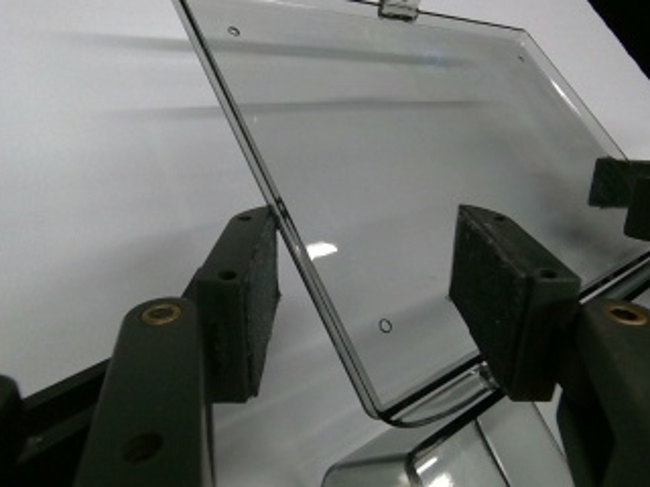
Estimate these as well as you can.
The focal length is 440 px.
**Question:** What's the distance between the point at column 586, row 449 and the point at column 380, row 78? (Unit: centimetres) Use a full sentence.
**Answer:** From the point at column 586, row 449 to the point at column 380, row 78 it is 15.2cm.

**Question:** What's the distance to the point at column 51, row 120 from the camera position? (Unit: centimetres) Use a full sentence.
**Answer:** The point at column 51, row 120 appears at a camera distance of 12.3cm.

**Question:** How distant is the point at column 7, row 313 from the point at column 86, row 276? (Unit: centimetres) Use a full sentence.
**Answer:** The 3D distance between the point at column 86, row 276 and the point at column 7, row 313 comes to 1.7cm.

